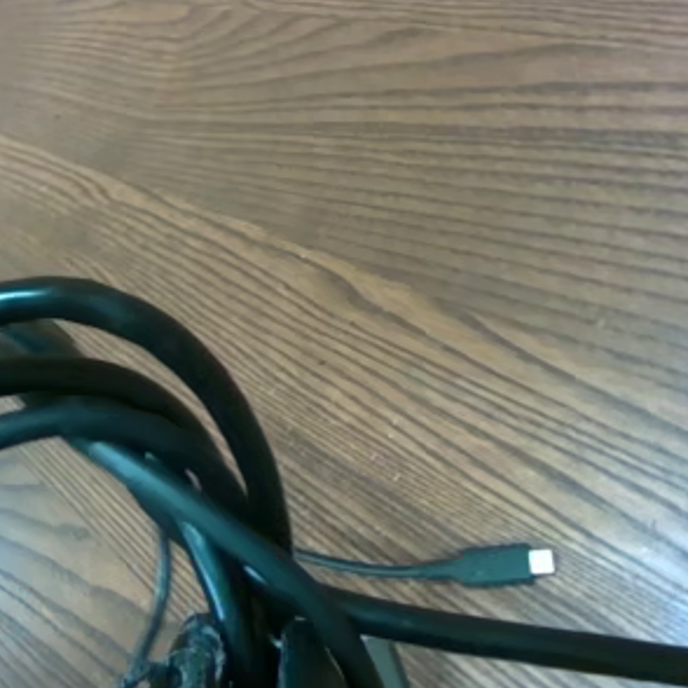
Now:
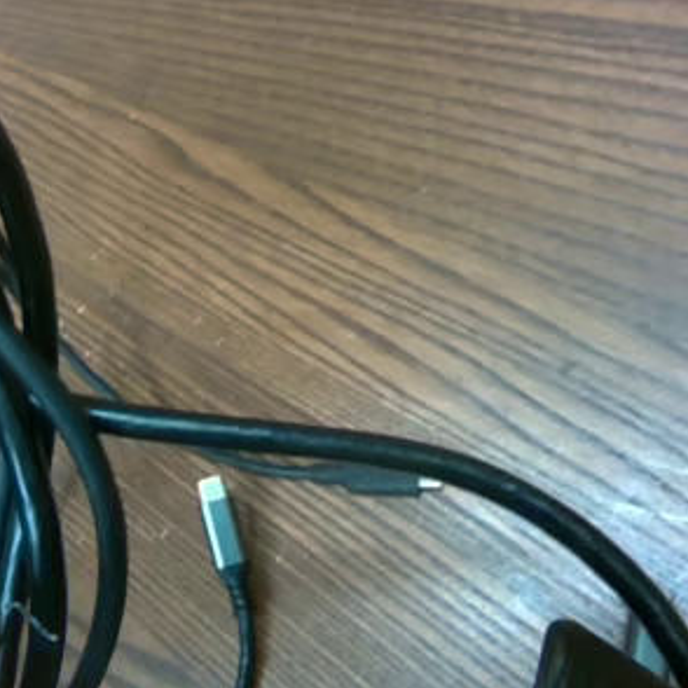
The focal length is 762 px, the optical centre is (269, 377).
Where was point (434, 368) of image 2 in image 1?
[624, 510]
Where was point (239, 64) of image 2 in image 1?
[404, 202]
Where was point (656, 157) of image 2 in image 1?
out of view
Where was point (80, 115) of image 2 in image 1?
[255, 256]
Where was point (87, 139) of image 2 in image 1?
[262, 278]
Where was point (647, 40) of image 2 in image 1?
out of view
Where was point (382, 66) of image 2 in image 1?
[549, 198]
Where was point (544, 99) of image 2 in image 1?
out of view
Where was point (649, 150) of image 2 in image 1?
out of view
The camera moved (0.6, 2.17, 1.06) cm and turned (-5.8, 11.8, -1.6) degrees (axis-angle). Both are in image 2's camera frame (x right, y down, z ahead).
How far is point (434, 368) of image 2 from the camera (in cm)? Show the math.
Same point in image 1: (624, 510)
Lens distortion: small
Without the rotation = (624, 510) rotated by (5.8, -11.8, 1.6) degrees = (442, 432)
Parallax in y = 432 - 368 = 64 px
Pixels from centre = 432 - 377 = 55 px
Depth = (focal length * move down - pixels from centre * move ahead) / parallax = (762 * 2.17 - 55 * 1.06) / 64 = (1653.54 - 58.3) / 64 = 1595.24 / 64 = 24.9 cm
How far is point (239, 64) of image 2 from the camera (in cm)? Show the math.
Same point in image 1: (404, 202)
Lens distortion: small
Without the rotation = (404, 202) rotated by (5.8, -11.8, 1.6) degrees = (253, 124)
Parallax in y = 124 - 64 = 60 px
Pixels from centre = 124 - 377 = -253 px
Depth = (focal length * move down - pixels from centre * move ahead) / parallax = (762 * 2.17 - (-253) * 1.06) / 60 = (1653.54 - (-268.18)) / 60 = 1921.72 / 60 = 32.0 cm
